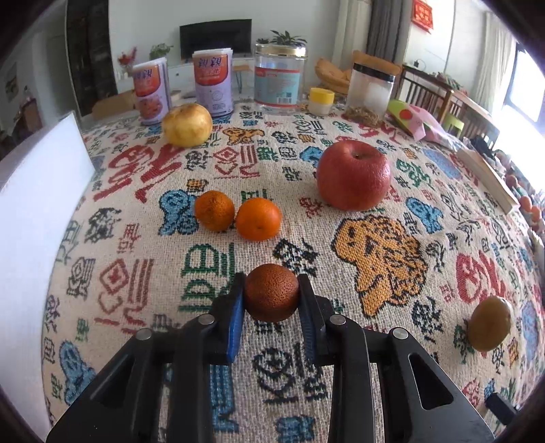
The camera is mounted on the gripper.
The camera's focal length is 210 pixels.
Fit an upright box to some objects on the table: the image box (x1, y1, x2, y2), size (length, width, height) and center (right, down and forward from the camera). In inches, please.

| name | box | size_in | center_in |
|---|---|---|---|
| small orange | [235, 197, 282, 241] | [1.2, 0.7, 1.1] | [-0.4, 0.1, 5.8] |
| small orange | [194, 190, 235, 232] | [1.1, 0.7, 1.1] | [-1.7, -0.2, 6.0] |

